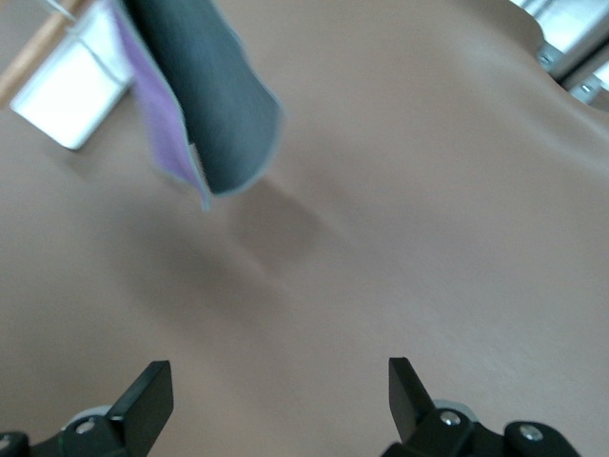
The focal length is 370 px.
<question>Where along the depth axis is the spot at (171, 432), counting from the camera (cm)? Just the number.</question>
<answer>40.8</answer>
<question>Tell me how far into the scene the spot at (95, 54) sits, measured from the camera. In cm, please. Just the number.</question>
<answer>48.2</answer>
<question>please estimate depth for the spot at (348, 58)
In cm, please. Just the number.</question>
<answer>46.7</answer>
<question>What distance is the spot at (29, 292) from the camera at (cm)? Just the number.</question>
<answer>44.2</answer>
